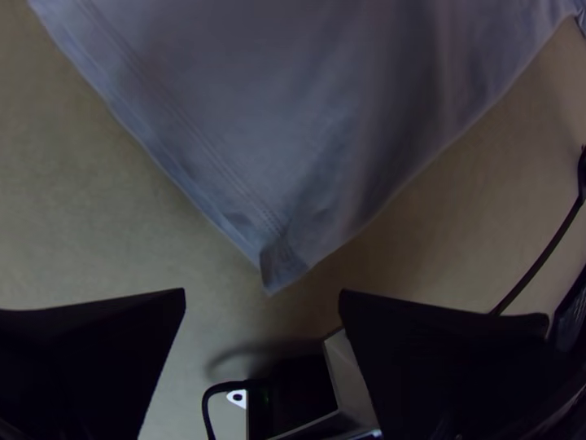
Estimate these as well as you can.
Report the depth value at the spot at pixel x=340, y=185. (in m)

0.135 m

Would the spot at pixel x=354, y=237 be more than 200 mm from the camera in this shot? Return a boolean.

false

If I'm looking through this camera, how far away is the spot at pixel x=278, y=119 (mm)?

124 mm

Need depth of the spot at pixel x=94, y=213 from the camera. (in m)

0.124 m

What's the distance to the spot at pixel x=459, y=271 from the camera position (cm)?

16.6 cm

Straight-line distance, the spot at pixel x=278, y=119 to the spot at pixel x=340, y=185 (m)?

0.043 m

